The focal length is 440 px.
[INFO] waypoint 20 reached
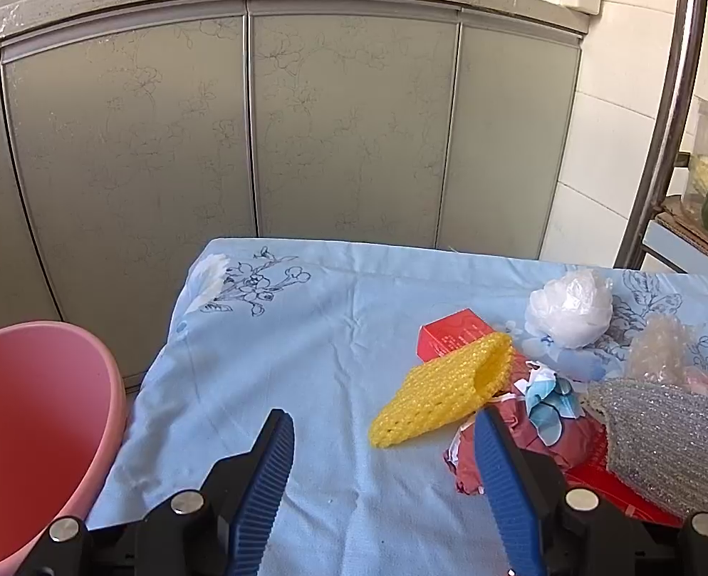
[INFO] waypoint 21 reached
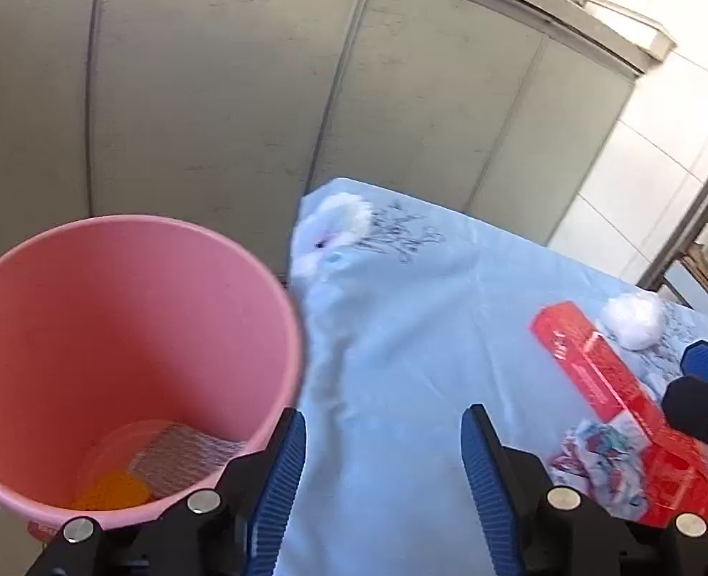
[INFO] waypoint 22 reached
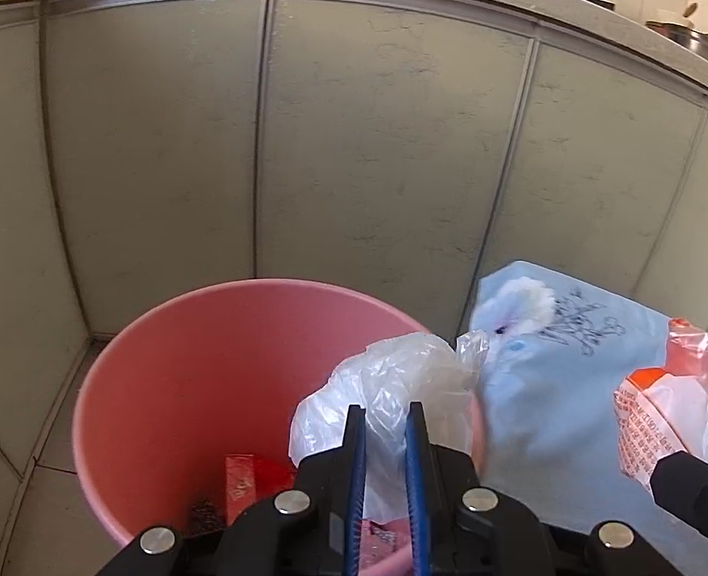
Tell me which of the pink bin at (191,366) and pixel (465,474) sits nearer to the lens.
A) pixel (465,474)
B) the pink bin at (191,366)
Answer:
A
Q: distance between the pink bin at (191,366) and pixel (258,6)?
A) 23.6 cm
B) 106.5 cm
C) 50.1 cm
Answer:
C
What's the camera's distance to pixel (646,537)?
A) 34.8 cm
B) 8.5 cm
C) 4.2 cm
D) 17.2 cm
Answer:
D
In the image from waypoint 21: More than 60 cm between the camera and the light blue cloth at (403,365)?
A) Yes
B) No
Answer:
B
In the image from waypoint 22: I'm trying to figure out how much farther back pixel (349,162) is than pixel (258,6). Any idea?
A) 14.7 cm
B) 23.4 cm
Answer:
A
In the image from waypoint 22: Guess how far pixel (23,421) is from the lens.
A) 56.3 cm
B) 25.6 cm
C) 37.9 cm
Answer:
A
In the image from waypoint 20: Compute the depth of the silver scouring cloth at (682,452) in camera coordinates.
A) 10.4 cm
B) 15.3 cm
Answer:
B
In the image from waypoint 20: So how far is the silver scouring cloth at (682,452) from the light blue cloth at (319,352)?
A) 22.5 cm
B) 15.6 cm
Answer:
A
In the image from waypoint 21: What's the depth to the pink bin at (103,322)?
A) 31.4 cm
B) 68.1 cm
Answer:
A
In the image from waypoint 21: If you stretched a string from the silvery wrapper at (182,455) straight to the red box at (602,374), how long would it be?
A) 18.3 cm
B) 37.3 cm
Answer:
B
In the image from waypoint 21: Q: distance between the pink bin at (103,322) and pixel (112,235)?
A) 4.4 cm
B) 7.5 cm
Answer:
B
